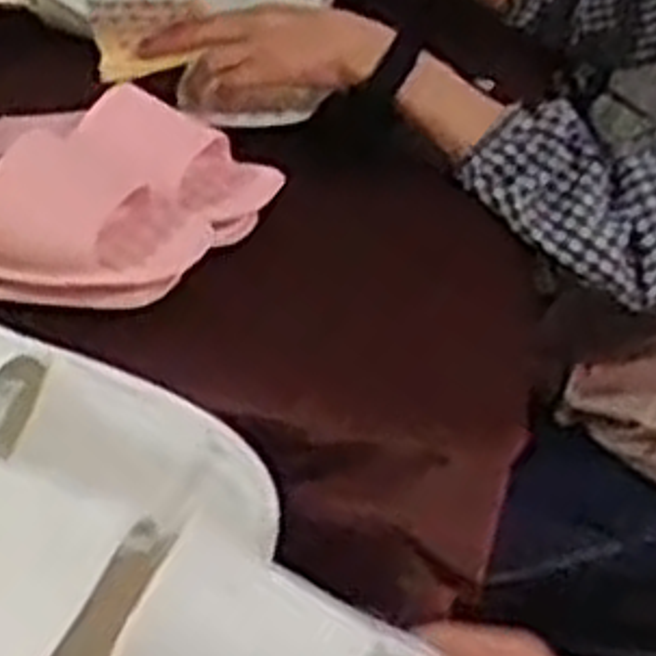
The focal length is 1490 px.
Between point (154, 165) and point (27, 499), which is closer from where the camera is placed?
point (27, 499)

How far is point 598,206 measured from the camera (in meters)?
1.013

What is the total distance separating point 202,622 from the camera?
48.9 centimetres

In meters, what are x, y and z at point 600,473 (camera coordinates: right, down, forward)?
(0.215, 0.114, 1.210)

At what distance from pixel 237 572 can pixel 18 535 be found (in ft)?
0.276

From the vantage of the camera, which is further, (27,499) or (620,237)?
(620,237)

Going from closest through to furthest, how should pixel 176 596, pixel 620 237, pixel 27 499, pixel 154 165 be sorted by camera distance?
pixel 176 596, pixel 27 499, pixel 154 165, pixel 620 237

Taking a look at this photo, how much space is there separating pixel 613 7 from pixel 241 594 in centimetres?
98.2

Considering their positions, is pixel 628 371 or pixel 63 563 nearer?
pixel 63 563

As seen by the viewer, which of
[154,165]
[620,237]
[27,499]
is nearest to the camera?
[27,499]

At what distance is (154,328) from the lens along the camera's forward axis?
0.787 m

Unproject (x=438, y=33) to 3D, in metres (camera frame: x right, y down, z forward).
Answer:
(0.104, -0.278, 1.399)

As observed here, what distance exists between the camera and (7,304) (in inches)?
31.50

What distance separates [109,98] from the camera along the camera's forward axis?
3.016 feet

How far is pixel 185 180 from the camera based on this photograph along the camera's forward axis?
888 millimetres

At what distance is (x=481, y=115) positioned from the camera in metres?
1.030

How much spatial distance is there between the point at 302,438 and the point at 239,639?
0.265m

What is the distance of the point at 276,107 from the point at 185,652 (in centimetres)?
64.0

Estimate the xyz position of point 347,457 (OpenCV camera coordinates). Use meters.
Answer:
(0.009, 0.064, 0.743)

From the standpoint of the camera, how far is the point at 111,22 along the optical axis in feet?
3.412

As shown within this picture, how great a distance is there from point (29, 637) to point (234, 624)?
0.236 ft

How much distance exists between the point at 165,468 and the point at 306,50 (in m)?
0.410

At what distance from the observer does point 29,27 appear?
1.164m
